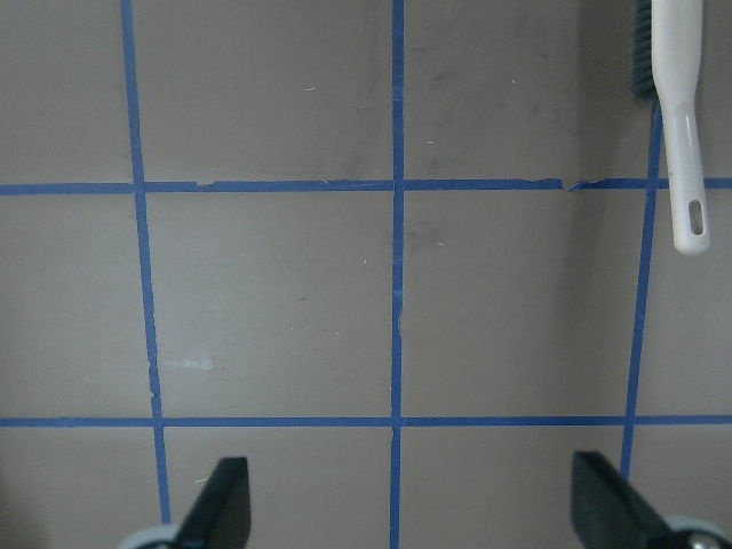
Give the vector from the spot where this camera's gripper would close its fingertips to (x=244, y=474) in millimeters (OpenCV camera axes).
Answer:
(-45, -4, -18)

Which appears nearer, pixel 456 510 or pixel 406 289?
pixel 406 289

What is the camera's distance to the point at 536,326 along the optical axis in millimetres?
523

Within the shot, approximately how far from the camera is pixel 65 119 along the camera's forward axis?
1.603ft

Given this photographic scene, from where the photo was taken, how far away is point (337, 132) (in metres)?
0.49

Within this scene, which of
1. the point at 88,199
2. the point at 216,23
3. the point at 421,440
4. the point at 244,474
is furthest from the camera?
the point at 421,440

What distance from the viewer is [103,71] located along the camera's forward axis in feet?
1.57

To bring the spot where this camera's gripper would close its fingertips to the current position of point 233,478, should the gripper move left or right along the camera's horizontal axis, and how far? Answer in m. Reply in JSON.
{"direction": "left", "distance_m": 0.046}

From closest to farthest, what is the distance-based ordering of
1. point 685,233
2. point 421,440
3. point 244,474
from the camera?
point 244,474, point 685,233, point 421,440

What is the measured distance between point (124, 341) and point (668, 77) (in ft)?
1.79

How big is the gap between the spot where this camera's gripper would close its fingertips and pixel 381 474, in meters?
0.42

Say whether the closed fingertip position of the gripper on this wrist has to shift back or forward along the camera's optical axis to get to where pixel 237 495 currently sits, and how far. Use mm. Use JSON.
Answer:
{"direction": "back", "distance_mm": 27}

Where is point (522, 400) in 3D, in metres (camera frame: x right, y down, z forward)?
(0.157, 0.126, 0.538)

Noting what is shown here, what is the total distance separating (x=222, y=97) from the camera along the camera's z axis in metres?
0.48

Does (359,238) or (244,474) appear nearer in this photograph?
(244,474)

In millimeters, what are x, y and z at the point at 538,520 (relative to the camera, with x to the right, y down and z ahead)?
(182, 260, 564)

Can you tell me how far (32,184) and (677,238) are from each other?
0.57m

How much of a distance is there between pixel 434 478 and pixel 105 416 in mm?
346

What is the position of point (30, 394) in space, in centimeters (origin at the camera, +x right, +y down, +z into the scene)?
(-34.5, 12.0, 54.1)

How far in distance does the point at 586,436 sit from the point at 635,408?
56mm

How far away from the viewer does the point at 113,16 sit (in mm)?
471

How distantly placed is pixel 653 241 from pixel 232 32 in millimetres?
436

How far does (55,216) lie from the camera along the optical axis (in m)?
0.51

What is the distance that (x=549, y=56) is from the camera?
0.47m

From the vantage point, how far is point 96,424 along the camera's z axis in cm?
54.7

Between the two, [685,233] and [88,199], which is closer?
[685,233]

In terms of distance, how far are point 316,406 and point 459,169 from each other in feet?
0.90
